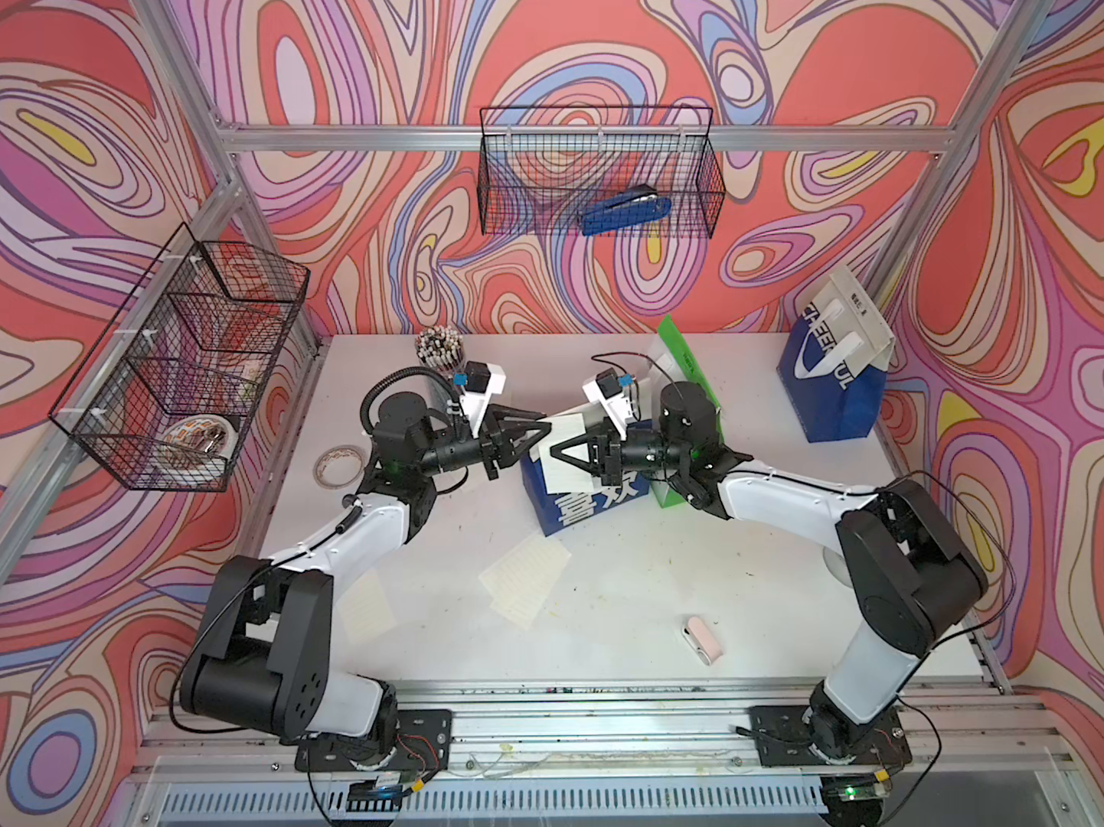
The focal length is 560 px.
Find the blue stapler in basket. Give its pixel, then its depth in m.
(641, 203), 0.905 m
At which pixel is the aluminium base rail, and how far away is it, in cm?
(606, 752), 74.3 cm
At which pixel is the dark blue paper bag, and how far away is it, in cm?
(826, 393), 95.8 cm
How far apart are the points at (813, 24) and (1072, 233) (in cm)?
44.8
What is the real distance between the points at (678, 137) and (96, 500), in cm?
95.3
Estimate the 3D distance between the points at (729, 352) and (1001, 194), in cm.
53.0
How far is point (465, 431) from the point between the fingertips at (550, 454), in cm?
13.2
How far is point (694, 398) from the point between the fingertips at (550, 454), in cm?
21.8
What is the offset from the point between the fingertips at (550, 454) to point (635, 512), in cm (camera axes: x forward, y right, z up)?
14.7, 14.1, -11.5
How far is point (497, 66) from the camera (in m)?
0.851
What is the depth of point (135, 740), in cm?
74.6
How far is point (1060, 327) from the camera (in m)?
0.735
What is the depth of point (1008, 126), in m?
0.825
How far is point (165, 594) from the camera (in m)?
0.809
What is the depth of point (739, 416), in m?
1.088
